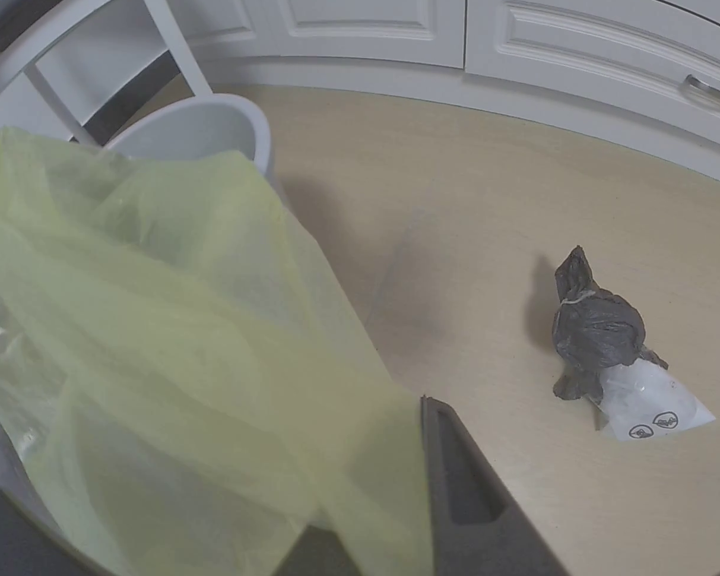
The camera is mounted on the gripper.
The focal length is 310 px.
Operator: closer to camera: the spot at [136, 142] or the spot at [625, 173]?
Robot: The spot at [136, 142].
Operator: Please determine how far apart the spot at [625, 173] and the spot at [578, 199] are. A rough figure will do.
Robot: Around 13 cm.
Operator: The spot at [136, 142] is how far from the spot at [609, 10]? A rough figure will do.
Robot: Around 57 cm.
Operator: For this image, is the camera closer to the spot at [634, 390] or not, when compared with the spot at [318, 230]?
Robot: Yes.
